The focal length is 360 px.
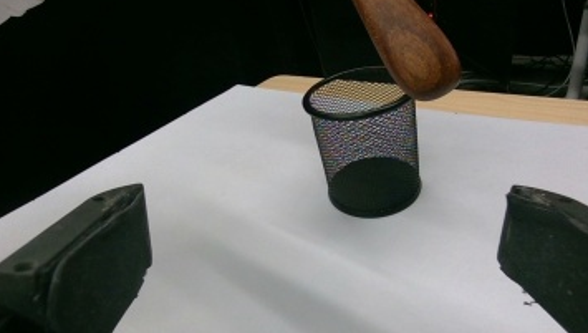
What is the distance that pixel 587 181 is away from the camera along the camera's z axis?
10.84 inches

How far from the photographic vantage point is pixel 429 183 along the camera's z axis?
1.045 feet

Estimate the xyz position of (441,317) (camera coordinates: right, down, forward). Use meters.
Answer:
(0.089, 0.091, 0.215)

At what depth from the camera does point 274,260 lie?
0.285 metres

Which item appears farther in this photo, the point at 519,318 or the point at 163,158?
the point at 163,158

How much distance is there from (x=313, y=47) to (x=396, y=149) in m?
1.357

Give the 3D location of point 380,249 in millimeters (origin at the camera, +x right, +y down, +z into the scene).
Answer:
(65, 62, 270)

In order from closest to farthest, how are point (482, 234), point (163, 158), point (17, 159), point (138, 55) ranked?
point (482, 234)
point (163, 158)
point (17, 159)
point (138, 55)

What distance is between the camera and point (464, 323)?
0.208 metres

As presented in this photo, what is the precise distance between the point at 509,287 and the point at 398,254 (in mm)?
71

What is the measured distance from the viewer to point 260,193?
1.205 ft

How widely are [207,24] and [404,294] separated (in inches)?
38.75

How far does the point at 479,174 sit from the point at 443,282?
0.395 ft

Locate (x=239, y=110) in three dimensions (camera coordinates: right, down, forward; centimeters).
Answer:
(-8.6, -8.8, 56.7)

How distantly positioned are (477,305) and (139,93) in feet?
2.984

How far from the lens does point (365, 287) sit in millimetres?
245

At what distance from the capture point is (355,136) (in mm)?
258

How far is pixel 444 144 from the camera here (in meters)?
0.360

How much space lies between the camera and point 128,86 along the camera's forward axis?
2.942 feet

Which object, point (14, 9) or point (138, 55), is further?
point (138, 55)

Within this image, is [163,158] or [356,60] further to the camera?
[356,60]

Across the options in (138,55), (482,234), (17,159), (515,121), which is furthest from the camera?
(138,55)

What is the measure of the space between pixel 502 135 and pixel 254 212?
0.252 m
